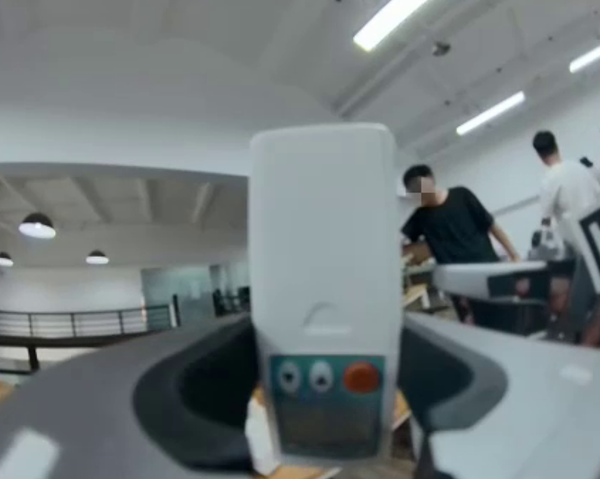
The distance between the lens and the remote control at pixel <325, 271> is 7.9 centimetres.
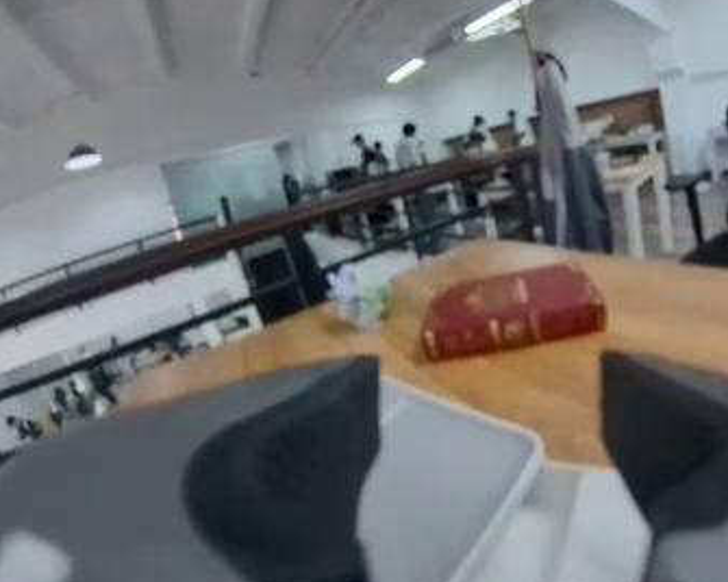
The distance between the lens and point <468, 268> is 79.7 centimetres.
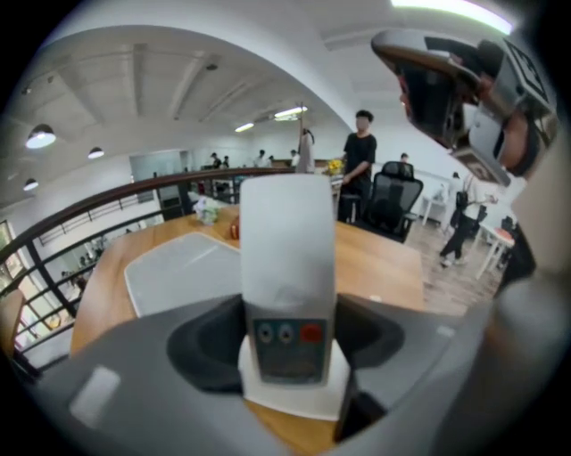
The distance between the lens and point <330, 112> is 193.1 centimetres.
